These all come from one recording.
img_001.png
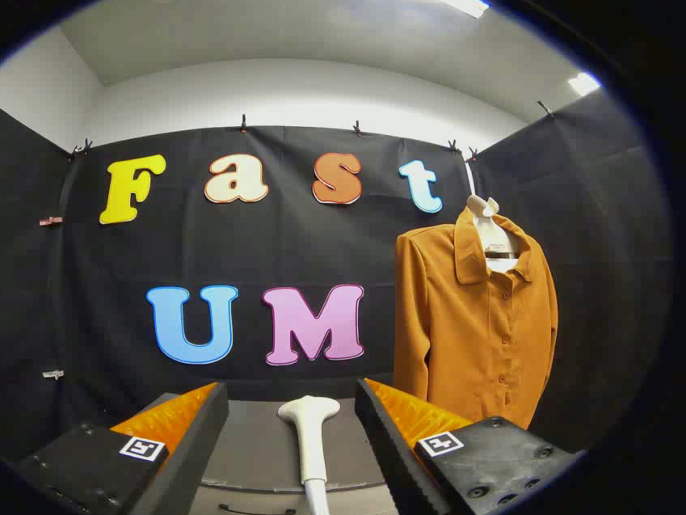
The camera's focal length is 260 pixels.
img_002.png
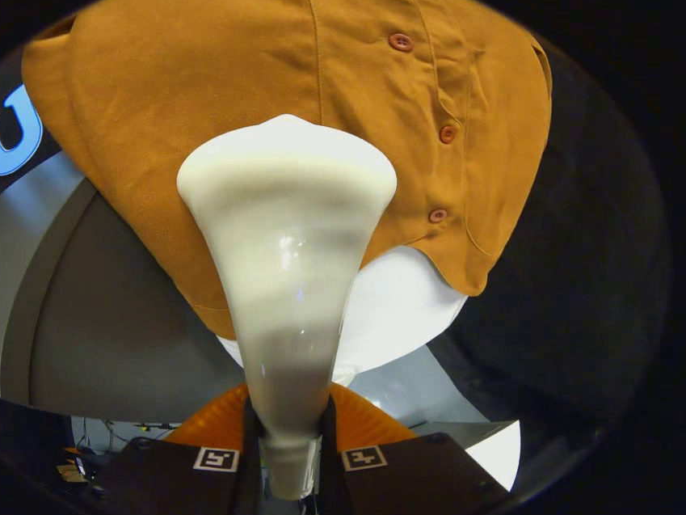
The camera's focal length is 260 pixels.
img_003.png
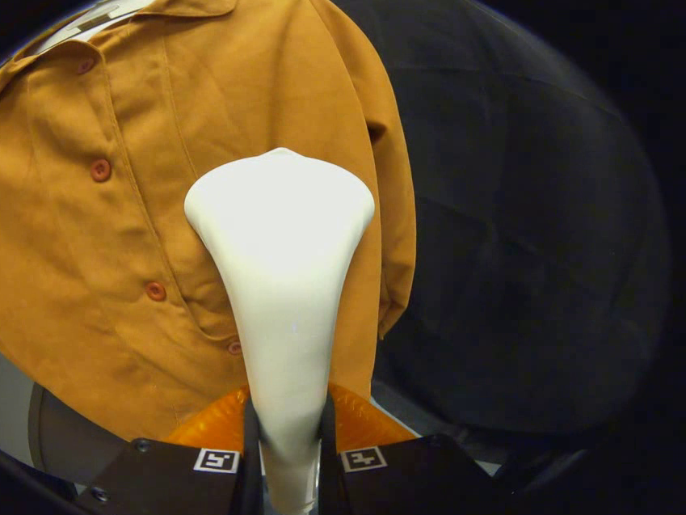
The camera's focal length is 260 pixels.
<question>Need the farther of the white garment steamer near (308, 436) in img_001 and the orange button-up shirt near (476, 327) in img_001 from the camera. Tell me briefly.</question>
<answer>The orange button-up shirt is further.</answer>
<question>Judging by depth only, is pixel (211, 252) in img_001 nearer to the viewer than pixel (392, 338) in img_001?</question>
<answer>Yes</answer>
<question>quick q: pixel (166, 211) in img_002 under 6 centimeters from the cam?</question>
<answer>No</answer>
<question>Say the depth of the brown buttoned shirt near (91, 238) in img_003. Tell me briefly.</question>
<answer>Approximately 11.0 centimeters.</answer>
